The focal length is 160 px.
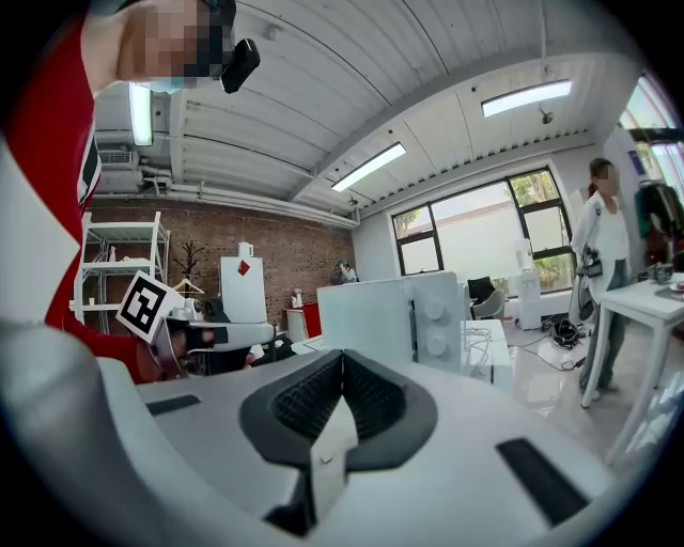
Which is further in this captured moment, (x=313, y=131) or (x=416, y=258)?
(x=416, y=258)

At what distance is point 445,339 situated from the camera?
269 mm

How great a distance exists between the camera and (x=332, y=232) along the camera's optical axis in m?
3.736

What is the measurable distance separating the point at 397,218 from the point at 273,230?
8.882ft

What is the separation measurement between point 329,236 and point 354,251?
0.848 m

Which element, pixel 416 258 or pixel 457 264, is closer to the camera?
pixel 457 264

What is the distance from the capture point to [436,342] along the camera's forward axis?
276 millimetres

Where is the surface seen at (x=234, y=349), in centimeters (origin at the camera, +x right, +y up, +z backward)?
(-13.8, -10.2, -17.2)

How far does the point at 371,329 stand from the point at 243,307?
1828 millimetres

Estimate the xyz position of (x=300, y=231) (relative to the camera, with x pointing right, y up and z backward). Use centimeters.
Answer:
(-83.7, 78.5, -313.5)

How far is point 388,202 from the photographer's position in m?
3.329

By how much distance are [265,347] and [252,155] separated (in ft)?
7.469

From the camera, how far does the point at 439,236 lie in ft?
9.620

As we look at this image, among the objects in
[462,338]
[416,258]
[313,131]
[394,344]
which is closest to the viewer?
[462,338]

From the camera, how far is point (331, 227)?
3731mm

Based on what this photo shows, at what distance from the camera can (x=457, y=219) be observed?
2673 mm

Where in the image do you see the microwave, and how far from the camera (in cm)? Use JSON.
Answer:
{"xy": [390, 316], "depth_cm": 34.3}

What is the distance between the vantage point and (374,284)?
39.0cm
